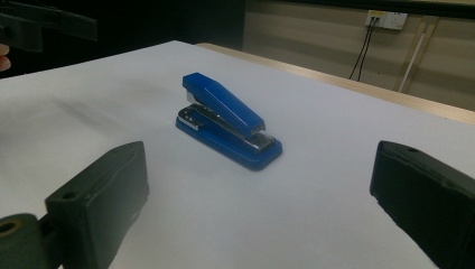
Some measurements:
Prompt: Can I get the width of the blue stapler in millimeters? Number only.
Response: 57

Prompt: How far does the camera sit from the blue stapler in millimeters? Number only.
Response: 269

